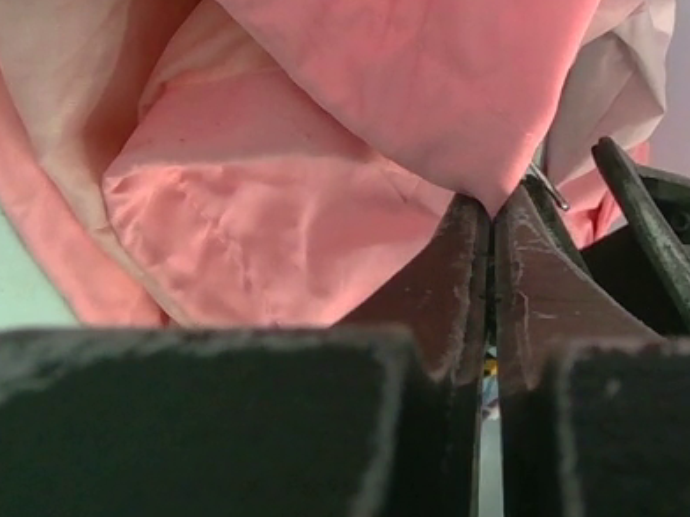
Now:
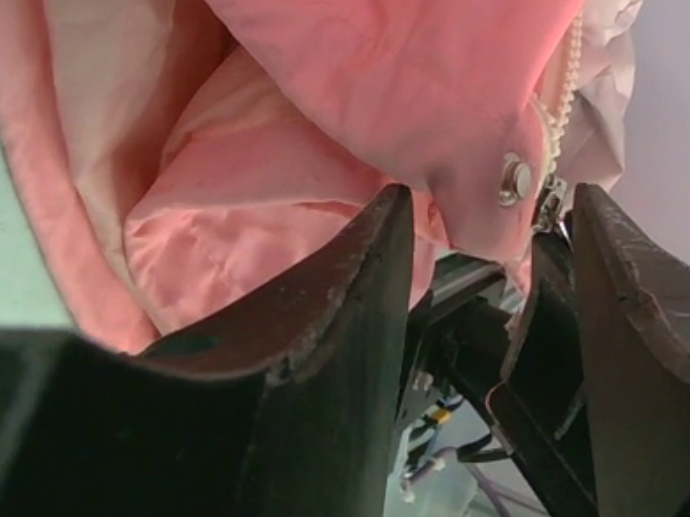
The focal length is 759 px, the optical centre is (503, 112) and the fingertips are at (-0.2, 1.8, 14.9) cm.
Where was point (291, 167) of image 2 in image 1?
[279, 122]
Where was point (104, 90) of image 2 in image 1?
[52, 67]
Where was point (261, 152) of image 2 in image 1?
[244, 105]
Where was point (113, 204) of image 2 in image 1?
[89, 182]
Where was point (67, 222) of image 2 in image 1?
[42, 205]
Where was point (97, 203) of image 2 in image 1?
[71, 183]
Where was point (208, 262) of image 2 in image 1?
[201, 219]
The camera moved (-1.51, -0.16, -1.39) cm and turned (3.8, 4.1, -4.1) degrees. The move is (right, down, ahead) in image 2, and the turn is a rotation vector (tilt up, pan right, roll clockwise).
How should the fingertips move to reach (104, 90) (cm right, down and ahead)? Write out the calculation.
In image 1: (52, 67)
Lens distortion: small
Corrected for the turn = (52, 67) rotated by (-3.8, -4.1, 4.1) degrees = (-20, 81)
Shift in x = -20 - 104 = -124 px
Pixels from centre = -20 - 503 = -523 px
Depth = (focal length × move right - pixels from centre × move ahead) / shift = (759 × (-1.51) - (-523) × (-1.39)) / (-124) = (-1146.09 - 726.97) / (-124) = -1873.06 / (-124) = 15.1 cm
Right of the camera = (x - centre x) × depth / focal length = (104 - 503) × 15.1 / 759 = -7.9 cm
Down from the camera = (y - centre y) × depth / focal length = (90 - 112) × 15.1 / 759 = -0.4 cm
Offset = (right, down, depth) - fingertips = (-7.9, -0.4, 15.1) - (-0.2, 1.8, 14.9) = (-7.7, -2.2, 0.2) cm
Would the fingertips close on that exact spot? no
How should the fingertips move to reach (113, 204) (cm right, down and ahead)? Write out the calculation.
In image 1: (89, 182)
Lens distortion: small
Corrected for the turn = (89, 182) rotated by (-3.8, -4.1, 4.1) degrees = (6, 204)
Shift in x = 6 - 113 = -107 px
Pixels from centre = 6 - 503 = -497 px
Depth = (focal length × move right - pixels from centre × move ahead) / shift = (759 × (-1.51) - (-497) × (-1.39)) / (-107) = (-1146.09 - 690.83) / (-107) = -1836.92 / (-107) = 17.2 cm
Right of the camera = (x - centre x) × depth / focal length = (113 - 503) × 17.2 / 759 = -8.8 cm
Down from the camera = (y - centre y) × depth / focal length = (204 - 112) × 17.2 / 759 = 2.1 cm
Offset = (right, down, depth) - fingertips = (-8.8, 2.1, 17.2) - (-0.2, 1.8, 14.9) = (-8.6, 0.3, 2.3) cm
Would the fingertips close on that exact spot? no
